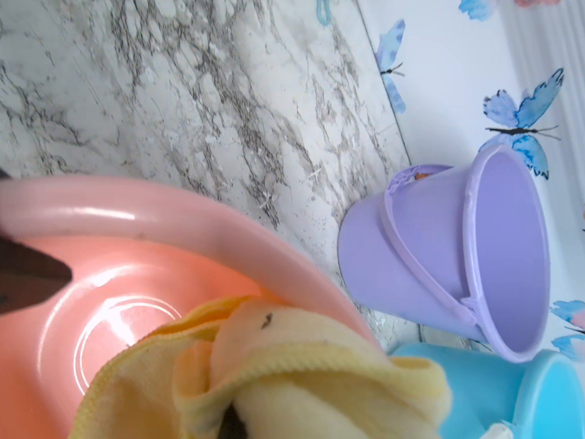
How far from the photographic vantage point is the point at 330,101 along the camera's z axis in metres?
0.448

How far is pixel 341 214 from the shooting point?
1.446 feet

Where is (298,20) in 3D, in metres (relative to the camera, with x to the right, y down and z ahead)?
(0.005, -0.260, 0.421)

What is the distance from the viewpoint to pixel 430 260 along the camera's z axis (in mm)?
325

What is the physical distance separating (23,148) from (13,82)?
0.164 ft

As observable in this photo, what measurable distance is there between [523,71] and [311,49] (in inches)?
11.61

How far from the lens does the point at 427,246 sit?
0.328 m

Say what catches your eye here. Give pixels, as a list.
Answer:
- pale yellow cloth (310, 397)

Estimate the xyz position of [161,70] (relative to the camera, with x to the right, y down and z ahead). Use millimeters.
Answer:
(-135, -143, 288)

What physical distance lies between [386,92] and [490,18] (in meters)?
0.155

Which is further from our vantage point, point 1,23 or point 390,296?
point 390,296

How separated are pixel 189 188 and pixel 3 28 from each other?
188 mm

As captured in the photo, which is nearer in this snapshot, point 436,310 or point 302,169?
point 436,310

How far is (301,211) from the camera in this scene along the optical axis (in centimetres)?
39.1

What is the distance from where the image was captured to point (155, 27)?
0.289 meters

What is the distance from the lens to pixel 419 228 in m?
0.340

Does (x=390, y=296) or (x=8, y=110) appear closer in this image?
(x=8, y=110)

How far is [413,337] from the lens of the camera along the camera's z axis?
1.714 feet
